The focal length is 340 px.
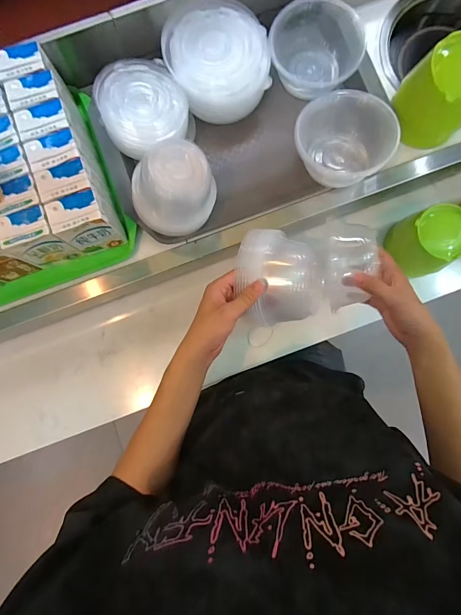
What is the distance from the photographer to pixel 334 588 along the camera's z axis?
0.20 meters

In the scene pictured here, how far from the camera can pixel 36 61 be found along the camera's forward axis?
1.451 feet

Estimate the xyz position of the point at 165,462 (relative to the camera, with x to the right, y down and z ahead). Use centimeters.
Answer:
(-7.6, 18.3, 40.0)

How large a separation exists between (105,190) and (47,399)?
40.7 cm

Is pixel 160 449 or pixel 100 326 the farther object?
pixel 100 326

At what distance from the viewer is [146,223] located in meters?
0.50

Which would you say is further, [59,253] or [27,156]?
[59,253]

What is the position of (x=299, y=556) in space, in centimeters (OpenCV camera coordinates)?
(4.4, 16.0, 21.8)

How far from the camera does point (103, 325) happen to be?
646 millimetres

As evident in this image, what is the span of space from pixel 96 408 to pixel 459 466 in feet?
1.85

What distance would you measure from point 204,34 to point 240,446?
54.8cm

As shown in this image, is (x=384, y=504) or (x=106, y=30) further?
(x=106, y=30)

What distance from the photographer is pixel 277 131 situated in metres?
0.53

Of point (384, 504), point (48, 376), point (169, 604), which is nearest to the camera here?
point (169, 604)

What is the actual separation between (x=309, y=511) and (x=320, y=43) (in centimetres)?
62.5

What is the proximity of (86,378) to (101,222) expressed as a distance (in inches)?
13.22

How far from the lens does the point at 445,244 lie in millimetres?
559

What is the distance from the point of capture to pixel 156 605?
0.21 metres

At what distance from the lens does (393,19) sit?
1.812 feet

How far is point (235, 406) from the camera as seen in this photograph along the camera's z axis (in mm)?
413

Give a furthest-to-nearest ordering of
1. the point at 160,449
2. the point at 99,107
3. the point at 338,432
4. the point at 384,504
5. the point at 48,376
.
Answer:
the point at 48,376 → the point at 99,107 → the point at 160,449 → the point at 338,432 → the point at 384,504

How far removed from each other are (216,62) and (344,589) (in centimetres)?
58.7

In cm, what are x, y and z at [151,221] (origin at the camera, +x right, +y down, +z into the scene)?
(-11.6, -12.5, 49.2)
